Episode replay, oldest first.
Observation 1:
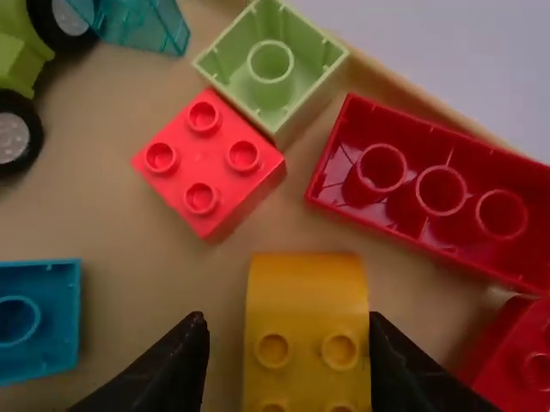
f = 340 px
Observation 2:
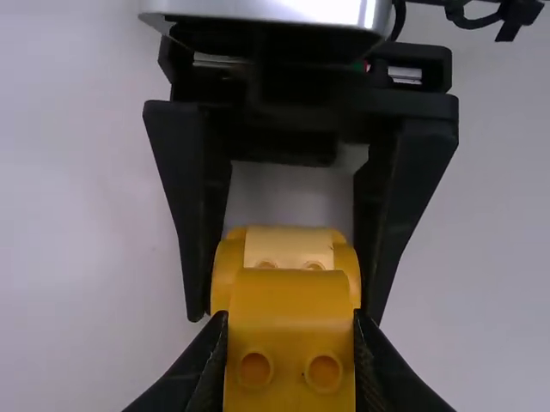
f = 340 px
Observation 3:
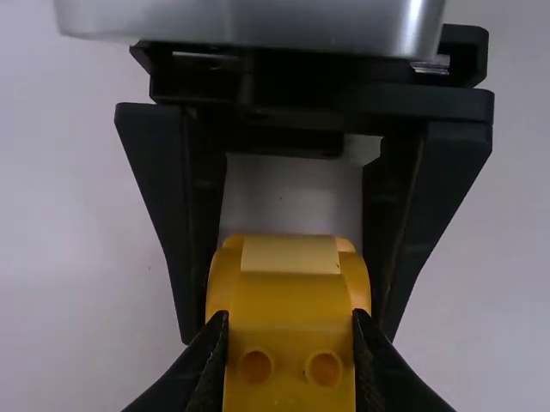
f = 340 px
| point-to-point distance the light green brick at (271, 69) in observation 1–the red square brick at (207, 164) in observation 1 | 3.6cm. |
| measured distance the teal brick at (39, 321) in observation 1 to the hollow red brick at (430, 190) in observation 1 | 11.6cm. |
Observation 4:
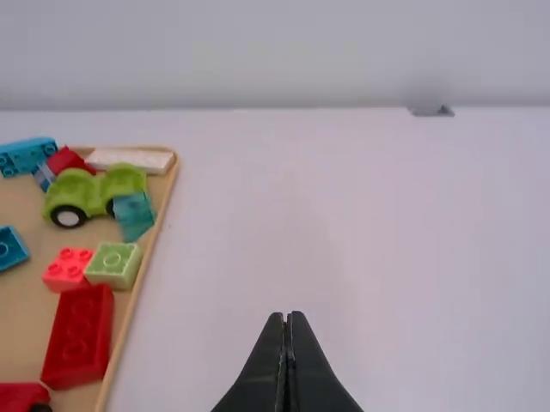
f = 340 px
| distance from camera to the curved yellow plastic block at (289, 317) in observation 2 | 8.4cm. |
